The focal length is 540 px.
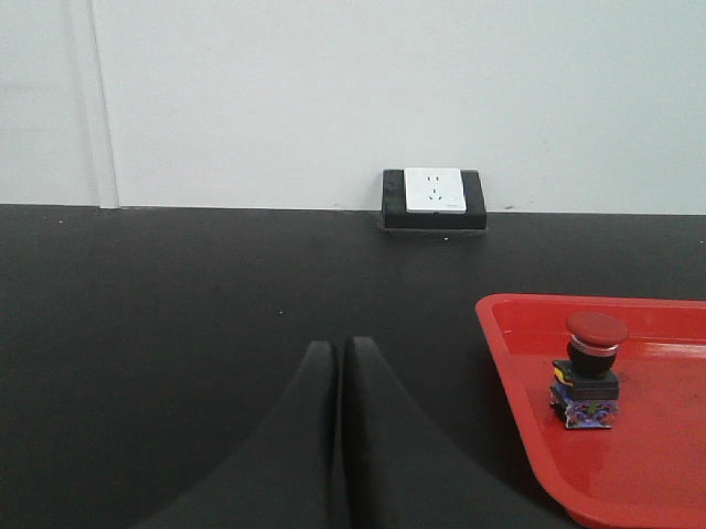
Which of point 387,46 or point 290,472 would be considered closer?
point 290,472

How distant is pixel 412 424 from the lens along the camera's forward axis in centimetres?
8.4

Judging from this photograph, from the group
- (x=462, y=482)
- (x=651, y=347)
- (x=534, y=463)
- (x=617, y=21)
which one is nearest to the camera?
(x=462, y=482)

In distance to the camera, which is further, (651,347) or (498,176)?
(498,176)

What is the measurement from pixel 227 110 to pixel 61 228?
295 mm

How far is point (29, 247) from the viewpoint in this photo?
2.365 feet

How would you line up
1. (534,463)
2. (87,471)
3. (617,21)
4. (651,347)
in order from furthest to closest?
(617,21)
(651,347)
(87,471)
(534,463)

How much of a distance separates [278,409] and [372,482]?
0.82 inches

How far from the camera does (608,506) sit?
287 mm

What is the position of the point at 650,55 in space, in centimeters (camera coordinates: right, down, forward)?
(44.0, -26.7, 79.5)

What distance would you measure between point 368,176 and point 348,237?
0.483ft

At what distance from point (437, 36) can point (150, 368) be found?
0.598 metres

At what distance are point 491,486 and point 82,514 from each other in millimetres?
330

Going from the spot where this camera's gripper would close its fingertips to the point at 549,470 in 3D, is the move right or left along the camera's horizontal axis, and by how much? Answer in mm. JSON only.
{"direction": "right", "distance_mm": 115}

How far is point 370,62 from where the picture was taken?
805 millimetres

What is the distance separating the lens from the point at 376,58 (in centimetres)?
80.4

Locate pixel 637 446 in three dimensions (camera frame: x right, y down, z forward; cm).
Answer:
(19.6, 13.8, 37.0)

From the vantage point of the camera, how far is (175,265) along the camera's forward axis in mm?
667

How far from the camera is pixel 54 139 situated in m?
0.855

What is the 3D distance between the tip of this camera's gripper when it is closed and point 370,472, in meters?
0.042

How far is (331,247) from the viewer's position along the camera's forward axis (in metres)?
0.729

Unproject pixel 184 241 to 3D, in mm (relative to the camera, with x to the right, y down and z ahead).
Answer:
(-216, 1, 743)

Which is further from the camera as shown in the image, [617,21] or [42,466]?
[617,21]

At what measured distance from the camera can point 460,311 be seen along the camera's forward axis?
1.823ft

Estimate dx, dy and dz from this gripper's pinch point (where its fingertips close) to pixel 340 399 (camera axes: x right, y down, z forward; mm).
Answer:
(-1, 16, 39)

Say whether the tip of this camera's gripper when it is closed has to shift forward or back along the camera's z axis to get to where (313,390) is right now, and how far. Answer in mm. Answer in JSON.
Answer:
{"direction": "back", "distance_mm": 27}

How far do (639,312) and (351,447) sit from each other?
18.86 inches
